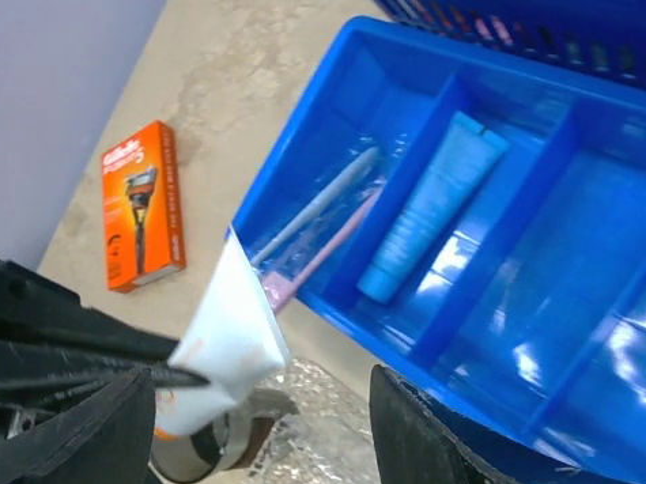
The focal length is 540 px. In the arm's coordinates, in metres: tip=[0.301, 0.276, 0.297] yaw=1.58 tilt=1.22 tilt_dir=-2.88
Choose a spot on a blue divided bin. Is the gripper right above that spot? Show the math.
Blue divided bin: pixel (540, 318)
Where the gripper would land: (492, 423)
Error right in the picture ≈ 0.039 m
Error up in the picture ≈ 0.068 m
Picture right, in the arm's axes = (cos(yaw), sin(yaw)) = (cos(1.58), sin(1.58)) = (-0.009, 1.000)
Picture up, in the arm's axes = (-sin(yaw), cos(yaw)) = (-1.000, -0.009)
Move = error right × picture right + error up × picture up = 0.039 × (-0.009, 1.000) + 0.068 × (-1.000, -0.009) = (-0.068, 0.038) m
Goal = tip + move = (0.301, 0.276) + (-0.068, 0.038) = (0.233, 0.314) m
Length of the move = √((-0.068)² + 0.038²) = 0.078 m
Lined up (within 0.02 m)? 0.078 ≥ 0.02, so no
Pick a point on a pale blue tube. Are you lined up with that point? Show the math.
Pale blue tube: pixel (469, 148)
Where the gripper would land: (492, 423)
Error right in the picture ≈ 0.011 m (as if seen from straight overhead; perspective puts the point's pixel left of the landing spot)
Error up in the picture ≈ 0.195 m
Picture right, in the arm's axes = (cos(yaw), sin(yaw)) = (cos(1.58), sin(1.58)) = (-0.009, 1.000)
Picture up, in the arm's axes = (-sin(yaw), cos(yaw)) = (-1.000, -0.009)
Move = error right × picture right + error up × picture up = 0.011 × (-0.009, 1.000) + 0.195 × (-1.000, -0.009) = (-0.195, 0.009) m
Goal = tip + move = (0.301, 0.276) + (-0.195, 0.009) = (0.106, 0.285) m
Length of the move = √((-0.195)² + 0.009²) = 0.195 m
Lined up (within 0.02 m)? 0.195 ≥ 0.02, so no
